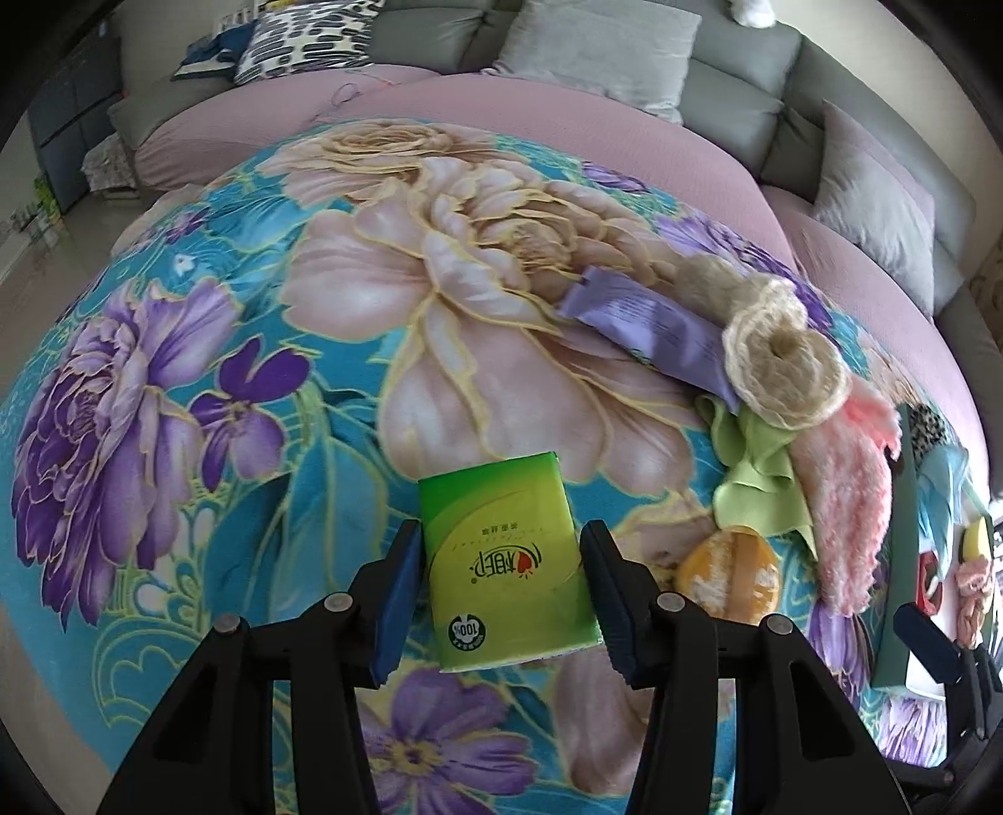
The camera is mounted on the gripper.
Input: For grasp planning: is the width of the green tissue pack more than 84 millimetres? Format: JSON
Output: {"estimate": false}
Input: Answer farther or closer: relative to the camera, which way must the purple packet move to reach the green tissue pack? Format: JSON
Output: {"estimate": "closer"}
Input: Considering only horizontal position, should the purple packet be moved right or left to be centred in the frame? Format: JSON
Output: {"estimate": "left"}
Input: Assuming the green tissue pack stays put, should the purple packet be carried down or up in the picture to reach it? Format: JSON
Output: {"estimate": "down"}
